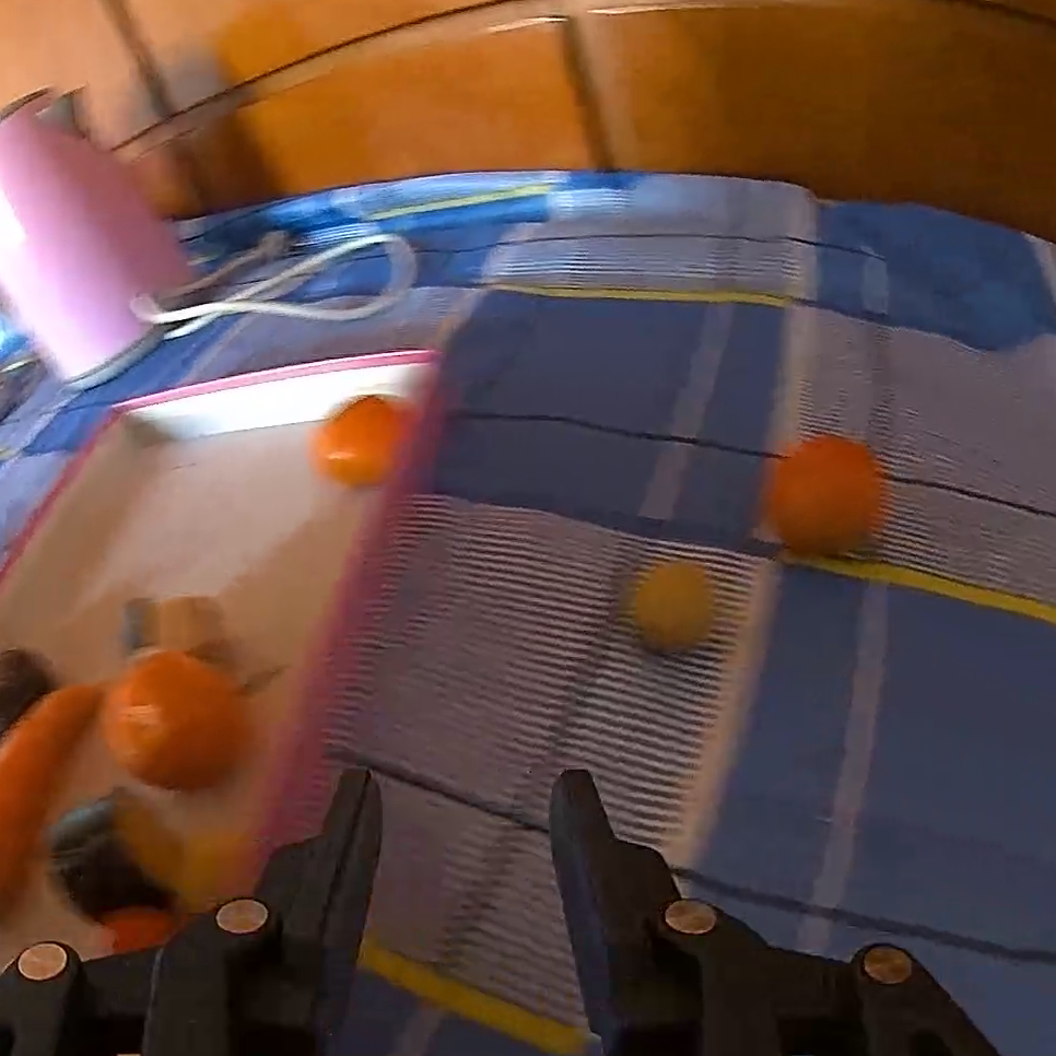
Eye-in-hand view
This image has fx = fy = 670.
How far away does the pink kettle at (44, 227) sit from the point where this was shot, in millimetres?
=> 360
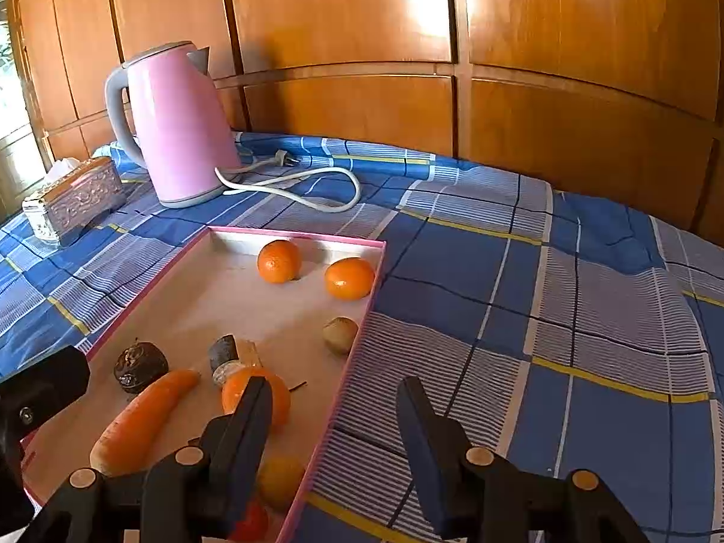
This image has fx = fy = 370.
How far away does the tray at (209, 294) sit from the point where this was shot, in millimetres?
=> 326
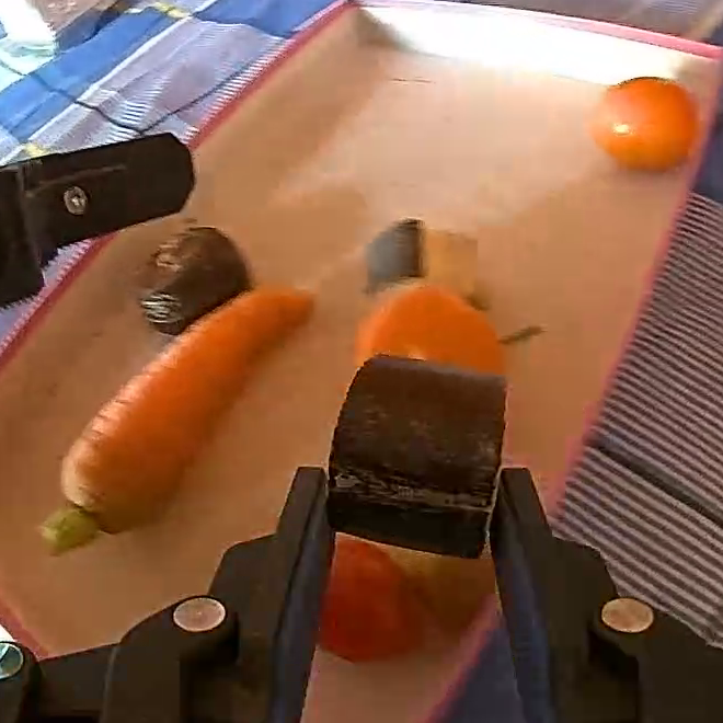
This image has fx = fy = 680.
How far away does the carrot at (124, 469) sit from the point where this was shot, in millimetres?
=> 175
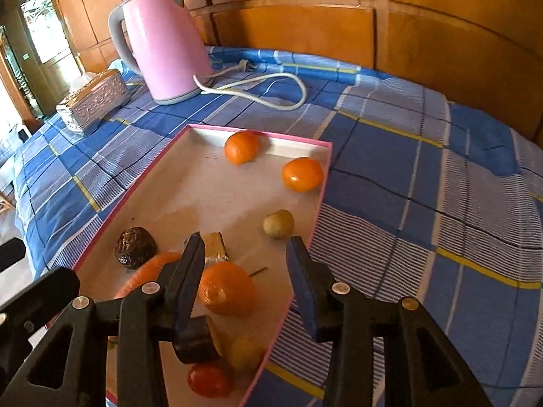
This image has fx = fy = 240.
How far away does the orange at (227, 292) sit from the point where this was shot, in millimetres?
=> 151
